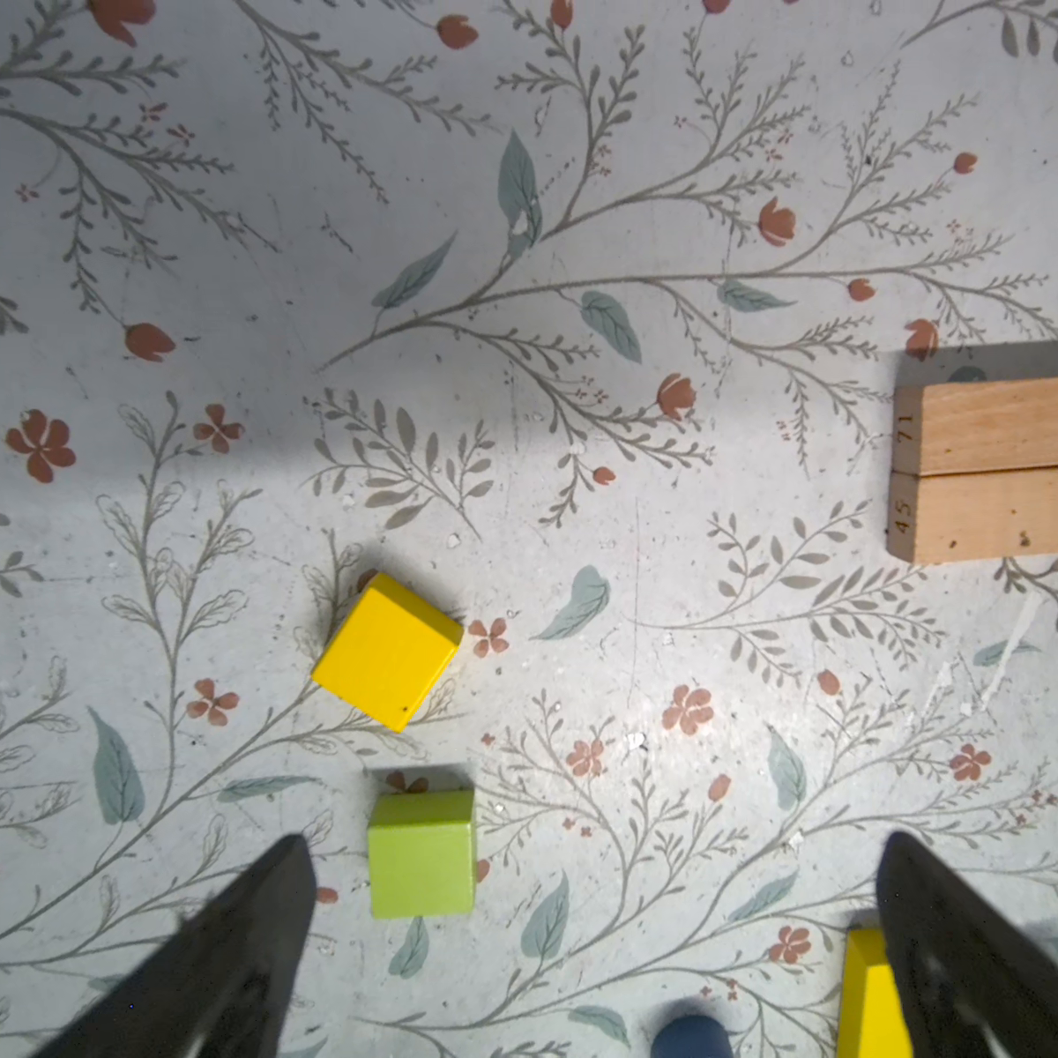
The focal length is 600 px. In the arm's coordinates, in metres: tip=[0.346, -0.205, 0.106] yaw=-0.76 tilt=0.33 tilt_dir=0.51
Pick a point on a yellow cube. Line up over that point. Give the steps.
Yellow cube: at (391, 651)
Where the gripper would land: (557, 656)
Gap right in the picture ≈ -0.047 m
Gap up in the picture ≈ 0.008 m
Picture right, in the arm's axes = (cos(yaw), sin(yaw)) = (cos(-0.76), sin(-0.76)) = (0.725, -0.689)
Picture up, in the arm's axes = (-sin(yaw), cos(yaw)) = (0.689, 0.725)
Move = gap right × picture right + gap up × picture up = -0.047 × (0.725, -0.689) + 0.008 × (0.689, 0.725) = (-0.029, 0.038) m
Goal = tip + move = (0.346, -0.205) + (-0.029, 0.038) = (0.317, -0.167) m
Distance to move = √((-0.029)² + 0.038²) = 0.048 m
Already lined up (within 0.02 m)? 0.048 ≥ 0.02, so no
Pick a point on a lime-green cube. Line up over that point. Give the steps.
Lime-green cube: at (420, 824)
Where the gripper would land: (557, 656)
Gap right in the picture ≈ -0.042 m
Gap up in the picture ≈ -0.043 m
Picture right, in the arm's axes = (cos(yaw), sin(yaw)) = (cos(-0.76), sin(-0.76)) = (0.725, -0.689)
Picture up, in the arm's axes = (-sin(yaw), cos(yaw)) = (0.689, 0.725)
Move = gap right × picture right + gap up × picture up = -0.042 × (0.725, -0.689) + (-0.043) × (0.689, 0.725) = (-0.060, -0.002) m
Goal = tip + move = (0.346, -0.205) + (-0.060, -0.002) = (0.286, -0.207) m
Distance to move = √((-0.060)² + (-0.002)²) = 0.060 m
Already lined up (within 0.02 m)? 0.060 ≥ 0.02, so no
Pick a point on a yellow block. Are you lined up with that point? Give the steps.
Yellow block: at (872, 1019)
Where the gripper would land: (557, 656)
Gap right in the picture ≈ 0.107 m
Gap up in the picture ≈ -0.124 m
Picture right, in the arm's axes = (cos(yaw), sin(yaw)) = (cos(-0.76), sin(-0.76)) = (0.725, -0.689)
Picture up, in the arm's axes = (-sin(yaw), cos(yaw)) = (0.689, 0.725)
Move = gap right × picture right + gap up × picture up = 0.107 × (0.725, -0.689) + (-0.124) × (0.689, 0.725) = (-0.008, -0.164) m
Goal = tip + move = (0.346, -0.205) + (-0.008, -0.164) = (0.338, -0.369) m
Distance to move = √((-0.008)² + (-0.164)²) = 0.164 m
Lined up (within 0.02 m)? 0.164 ≥ 0.02, so no
